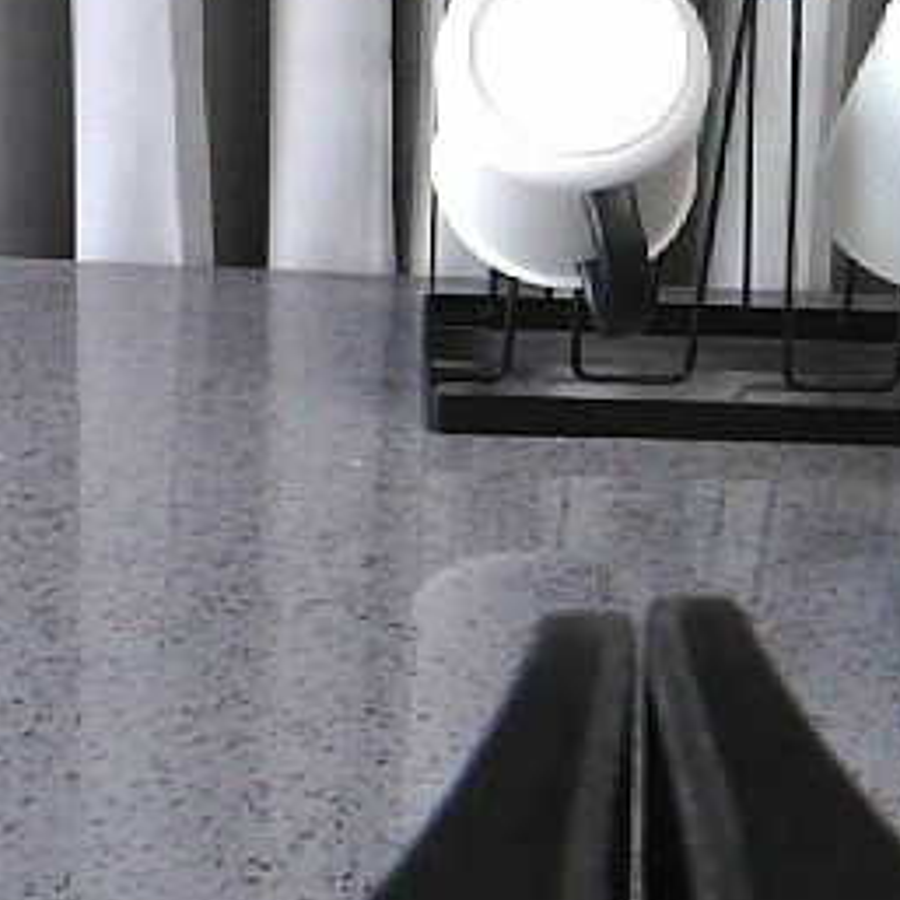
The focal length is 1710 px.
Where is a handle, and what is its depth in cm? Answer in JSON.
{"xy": [618, 278], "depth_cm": 52.2}
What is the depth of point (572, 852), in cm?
8.2
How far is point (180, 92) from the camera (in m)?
0.739
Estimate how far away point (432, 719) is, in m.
0.399
